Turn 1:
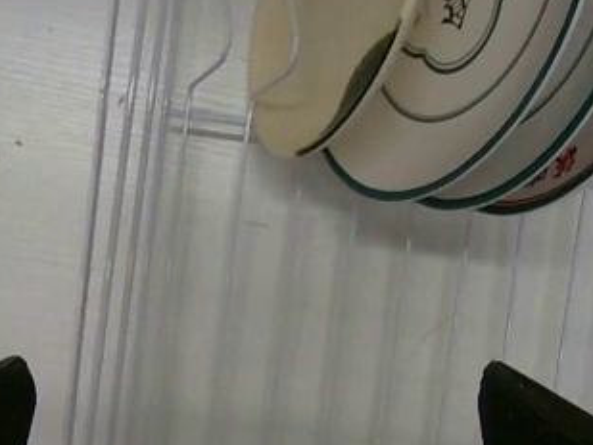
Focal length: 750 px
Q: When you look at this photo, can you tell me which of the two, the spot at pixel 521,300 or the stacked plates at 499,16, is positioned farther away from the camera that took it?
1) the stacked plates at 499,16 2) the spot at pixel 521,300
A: 2
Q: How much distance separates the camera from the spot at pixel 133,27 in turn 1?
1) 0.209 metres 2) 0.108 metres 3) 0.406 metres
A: 3
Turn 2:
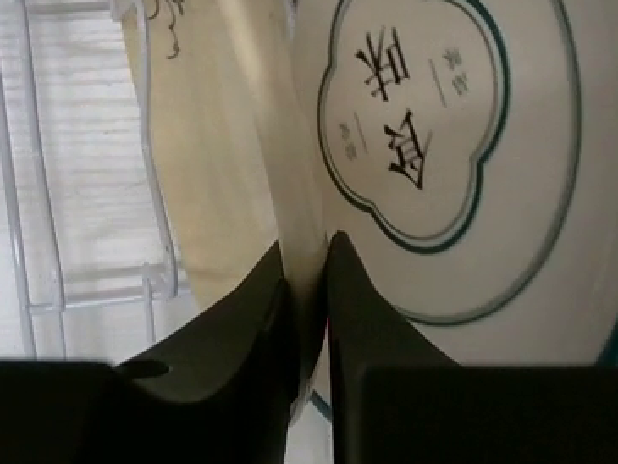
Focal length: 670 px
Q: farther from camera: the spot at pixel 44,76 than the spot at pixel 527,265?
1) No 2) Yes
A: 2
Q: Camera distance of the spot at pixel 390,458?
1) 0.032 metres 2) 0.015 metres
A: 1
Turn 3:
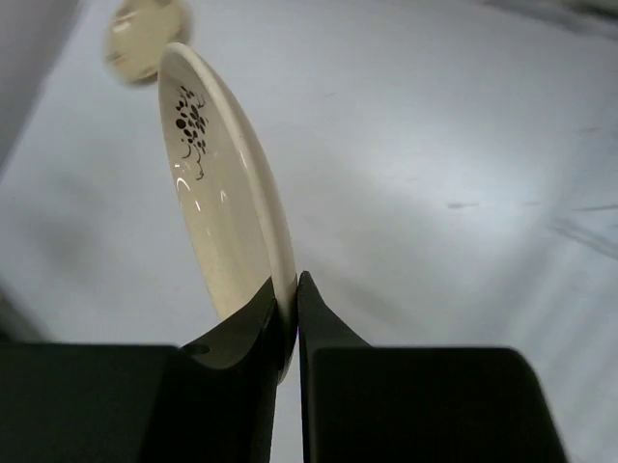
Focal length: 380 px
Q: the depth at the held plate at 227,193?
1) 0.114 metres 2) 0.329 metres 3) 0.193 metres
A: 3
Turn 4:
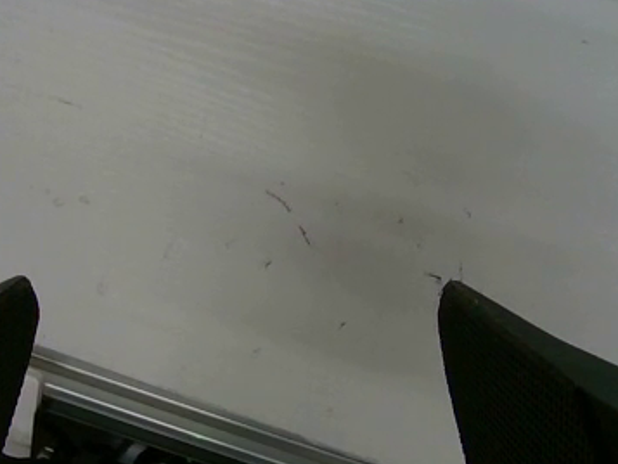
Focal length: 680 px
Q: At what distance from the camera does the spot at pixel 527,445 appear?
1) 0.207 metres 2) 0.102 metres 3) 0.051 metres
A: 2
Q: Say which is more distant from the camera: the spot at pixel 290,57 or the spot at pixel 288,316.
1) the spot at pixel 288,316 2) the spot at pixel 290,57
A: 1
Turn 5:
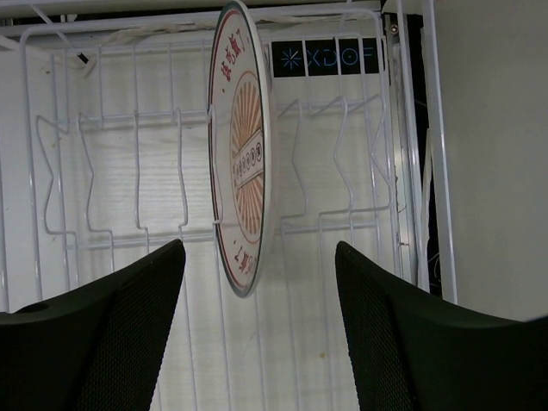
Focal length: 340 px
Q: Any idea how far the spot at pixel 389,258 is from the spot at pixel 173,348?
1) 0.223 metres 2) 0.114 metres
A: 1
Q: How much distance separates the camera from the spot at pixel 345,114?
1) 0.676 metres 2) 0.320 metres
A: 2
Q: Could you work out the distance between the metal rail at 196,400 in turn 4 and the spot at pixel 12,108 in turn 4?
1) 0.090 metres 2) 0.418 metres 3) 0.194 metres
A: 3
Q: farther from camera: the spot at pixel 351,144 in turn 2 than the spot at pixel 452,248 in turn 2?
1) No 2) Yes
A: 2
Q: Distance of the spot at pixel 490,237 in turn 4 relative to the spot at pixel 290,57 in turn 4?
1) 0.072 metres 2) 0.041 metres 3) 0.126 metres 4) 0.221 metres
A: 3
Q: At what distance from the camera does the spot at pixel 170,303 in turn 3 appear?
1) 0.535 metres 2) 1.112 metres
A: 1
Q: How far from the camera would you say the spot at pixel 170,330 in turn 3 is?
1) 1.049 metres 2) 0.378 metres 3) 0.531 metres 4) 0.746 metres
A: 3
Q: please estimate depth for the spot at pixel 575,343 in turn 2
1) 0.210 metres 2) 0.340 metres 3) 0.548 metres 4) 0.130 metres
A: 4
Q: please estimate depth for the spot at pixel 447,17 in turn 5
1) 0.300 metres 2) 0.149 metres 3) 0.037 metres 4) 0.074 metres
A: 1
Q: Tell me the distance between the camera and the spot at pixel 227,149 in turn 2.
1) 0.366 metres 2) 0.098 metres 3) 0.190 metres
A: 3
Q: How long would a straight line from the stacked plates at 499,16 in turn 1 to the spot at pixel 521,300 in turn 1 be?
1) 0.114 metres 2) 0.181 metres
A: 2
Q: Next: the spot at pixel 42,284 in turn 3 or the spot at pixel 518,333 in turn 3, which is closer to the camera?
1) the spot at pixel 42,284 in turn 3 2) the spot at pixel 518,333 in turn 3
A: 2
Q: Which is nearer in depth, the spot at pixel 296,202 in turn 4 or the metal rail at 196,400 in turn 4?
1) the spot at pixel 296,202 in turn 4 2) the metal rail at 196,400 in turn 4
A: 1
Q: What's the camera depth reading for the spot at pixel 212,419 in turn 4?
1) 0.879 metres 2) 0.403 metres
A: 2
